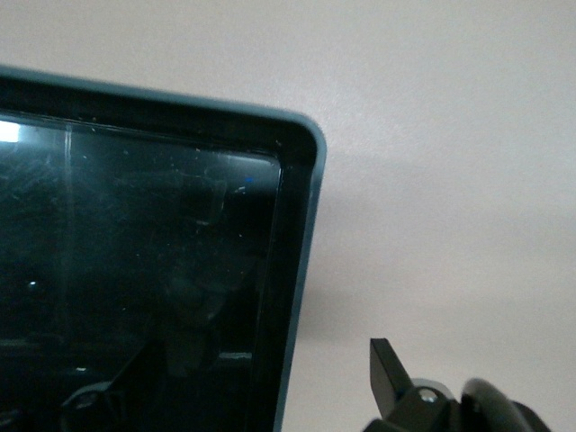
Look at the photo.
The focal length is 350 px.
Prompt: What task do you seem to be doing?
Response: Possibly approaching a dark, glossy object

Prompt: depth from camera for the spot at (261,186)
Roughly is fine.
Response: 23 cm.

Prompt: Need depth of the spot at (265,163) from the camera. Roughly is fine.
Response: 23 cm.

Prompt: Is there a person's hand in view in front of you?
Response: No, there is no hand in view.

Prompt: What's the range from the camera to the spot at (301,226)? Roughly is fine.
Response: 18 cm.

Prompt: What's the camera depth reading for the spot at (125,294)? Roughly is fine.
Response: 24 cm.

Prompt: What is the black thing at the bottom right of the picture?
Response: Probably part of your gripper

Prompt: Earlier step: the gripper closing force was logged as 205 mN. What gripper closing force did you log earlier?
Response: The logged gripper closing force was 205 mN.

